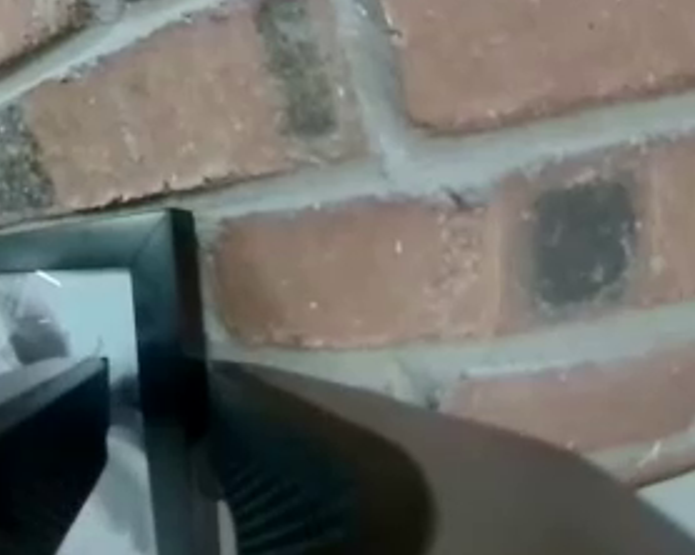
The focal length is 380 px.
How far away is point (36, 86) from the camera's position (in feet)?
0.259

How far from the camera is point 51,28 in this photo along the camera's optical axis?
7.0 cm

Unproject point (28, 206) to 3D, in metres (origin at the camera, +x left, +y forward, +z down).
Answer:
(0.112, 0.101, -0.021)

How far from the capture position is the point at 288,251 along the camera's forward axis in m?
0.107

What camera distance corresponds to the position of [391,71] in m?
0.084

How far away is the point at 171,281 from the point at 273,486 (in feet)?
0.185

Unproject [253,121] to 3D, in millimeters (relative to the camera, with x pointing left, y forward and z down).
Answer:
(21, 89, -39)

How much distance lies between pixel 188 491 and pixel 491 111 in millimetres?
131

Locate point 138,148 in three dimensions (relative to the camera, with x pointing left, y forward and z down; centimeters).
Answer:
(5.7, 9.1, -3.6)

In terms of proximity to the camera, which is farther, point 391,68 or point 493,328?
point 493,328

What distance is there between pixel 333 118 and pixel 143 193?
2.33 inches

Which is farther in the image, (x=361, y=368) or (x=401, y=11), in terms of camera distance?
(x=361, y=368)

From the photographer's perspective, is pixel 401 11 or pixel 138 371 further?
pixel 138 371

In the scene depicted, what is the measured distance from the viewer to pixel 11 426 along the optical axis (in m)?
0.050

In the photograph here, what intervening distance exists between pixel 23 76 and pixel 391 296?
134 mm

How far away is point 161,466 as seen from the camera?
4.16 inches

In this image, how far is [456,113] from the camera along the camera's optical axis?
0.089 meters

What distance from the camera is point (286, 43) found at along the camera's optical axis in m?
0.079

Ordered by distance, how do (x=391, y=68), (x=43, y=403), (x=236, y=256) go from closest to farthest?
1. (x=43, y=403)
2. (x=391, y=68)
3. (x=236, y=256)

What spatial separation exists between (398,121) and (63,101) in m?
0.097

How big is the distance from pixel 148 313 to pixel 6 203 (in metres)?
0.080

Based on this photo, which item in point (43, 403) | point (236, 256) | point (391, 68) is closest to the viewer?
point (43, 403)

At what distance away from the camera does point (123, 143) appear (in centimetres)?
9.0
